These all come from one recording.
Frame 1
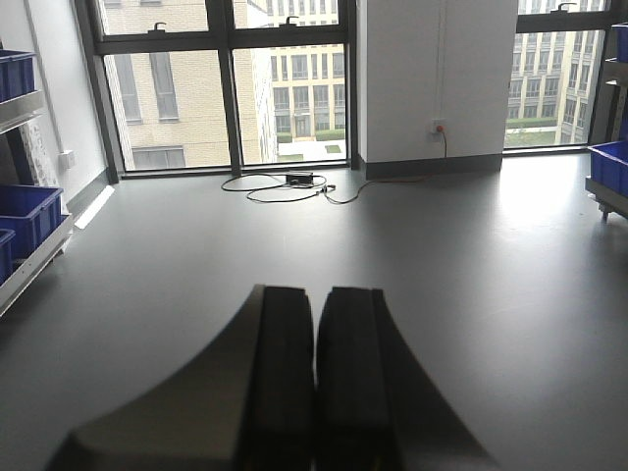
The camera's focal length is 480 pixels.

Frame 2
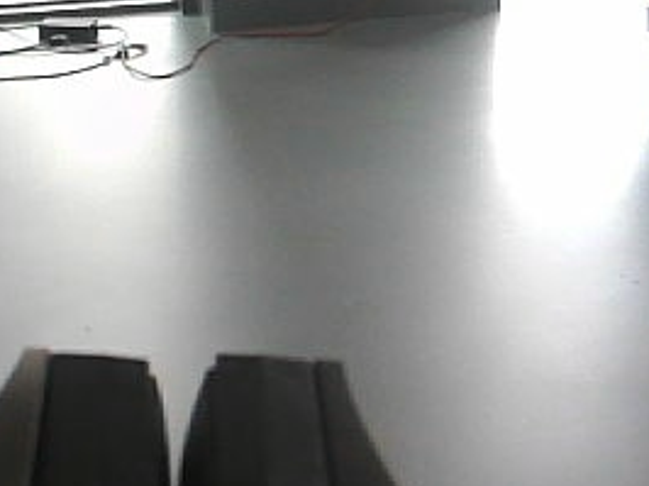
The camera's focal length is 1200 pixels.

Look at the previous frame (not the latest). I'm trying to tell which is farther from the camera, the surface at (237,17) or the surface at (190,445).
The surface at (237,17)

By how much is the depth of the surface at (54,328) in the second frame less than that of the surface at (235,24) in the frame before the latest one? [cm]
112 centimetres

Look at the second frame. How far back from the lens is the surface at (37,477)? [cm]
10 centimetres

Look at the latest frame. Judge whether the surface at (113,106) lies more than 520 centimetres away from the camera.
No

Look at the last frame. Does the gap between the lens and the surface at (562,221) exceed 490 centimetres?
No

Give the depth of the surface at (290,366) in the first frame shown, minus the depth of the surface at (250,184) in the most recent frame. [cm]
-237 centimetres

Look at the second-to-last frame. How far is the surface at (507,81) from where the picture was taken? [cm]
297 centimetres

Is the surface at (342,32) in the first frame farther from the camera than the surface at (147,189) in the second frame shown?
Yes

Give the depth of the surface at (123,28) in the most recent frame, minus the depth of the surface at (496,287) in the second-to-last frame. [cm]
155 centimetres

